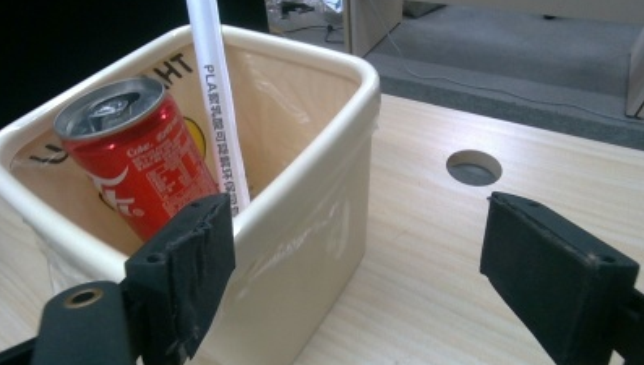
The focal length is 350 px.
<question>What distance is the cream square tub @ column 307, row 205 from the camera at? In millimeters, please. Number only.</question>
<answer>151</answer>
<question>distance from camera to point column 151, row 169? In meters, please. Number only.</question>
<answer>0.173</answer>
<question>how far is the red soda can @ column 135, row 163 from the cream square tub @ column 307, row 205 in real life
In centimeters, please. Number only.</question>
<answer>8.6</answer>
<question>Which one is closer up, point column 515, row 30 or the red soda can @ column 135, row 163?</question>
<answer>red soda can @ column 135, row 163</answer>
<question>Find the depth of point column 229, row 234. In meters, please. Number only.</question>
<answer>0.093</answer>
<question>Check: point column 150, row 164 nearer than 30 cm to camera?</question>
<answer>yes</answer>
